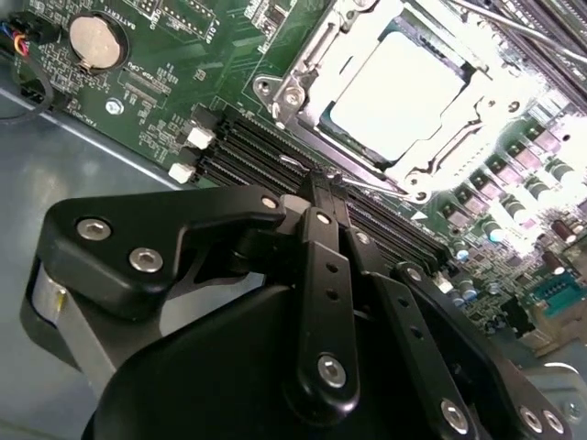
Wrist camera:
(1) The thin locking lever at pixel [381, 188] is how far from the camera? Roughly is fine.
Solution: 18 cm.
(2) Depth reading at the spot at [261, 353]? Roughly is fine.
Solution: 7 cm.
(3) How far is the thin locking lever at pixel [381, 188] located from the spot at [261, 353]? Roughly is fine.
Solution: 13 cm.
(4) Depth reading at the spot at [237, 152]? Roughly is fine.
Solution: 17 cm.
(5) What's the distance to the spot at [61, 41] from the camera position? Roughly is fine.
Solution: 15 cm.
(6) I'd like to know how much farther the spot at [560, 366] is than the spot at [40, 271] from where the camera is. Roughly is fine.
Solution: 12 cm.
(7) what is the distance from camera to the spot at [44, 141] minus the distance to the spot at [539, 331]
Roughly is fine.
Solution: -5 cm.
